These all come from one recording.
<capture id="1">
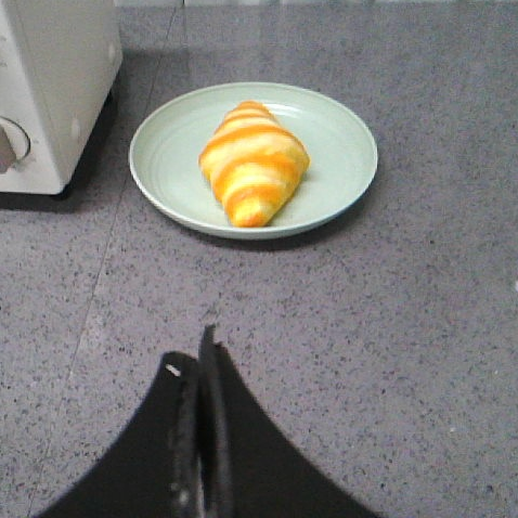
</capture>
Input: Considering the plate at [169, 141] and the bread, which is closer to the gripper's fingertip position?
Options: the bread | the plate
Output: the bread
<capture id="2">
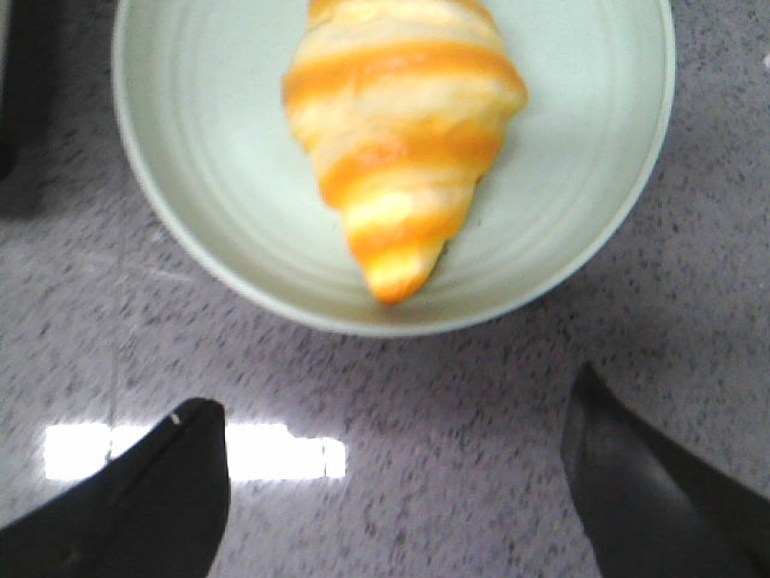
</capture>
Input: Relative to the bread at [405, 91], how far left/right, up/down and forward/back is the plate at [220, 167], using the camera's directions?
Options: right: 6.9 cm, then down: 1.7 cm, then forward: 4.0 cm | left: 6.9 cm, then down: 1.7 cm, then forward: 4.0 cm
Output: left: 6.9 cm, then down: 1.7 cm, then forward: 4.0 cm
